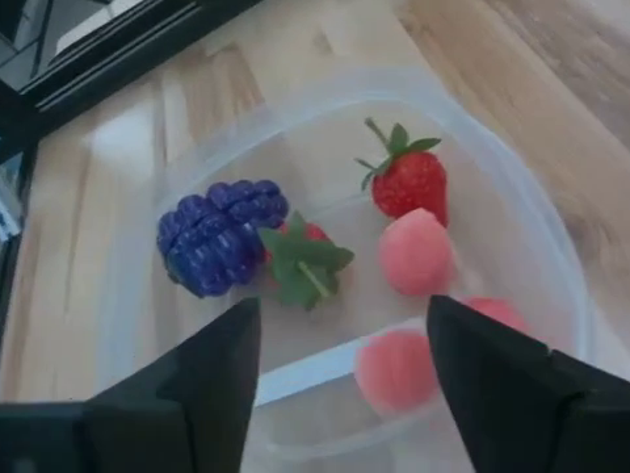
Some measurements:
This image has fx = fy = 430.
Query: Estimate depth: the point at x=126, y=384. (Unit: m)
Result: Looks like 0.063 m.
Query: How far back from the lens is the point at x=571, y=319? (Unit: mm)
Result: About 153 mm.
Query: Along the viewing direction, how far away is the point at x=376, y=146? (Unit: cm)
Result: 22.3 cm or so.
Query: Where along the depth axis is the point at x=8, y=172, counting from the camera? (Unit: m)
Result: The point at x=8, y=172 sits about 0.372 m away.
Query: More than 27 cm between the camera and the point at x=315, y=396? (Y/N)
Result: N
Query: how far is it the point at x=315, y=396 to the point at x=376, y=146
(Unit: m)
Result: 0.126 m
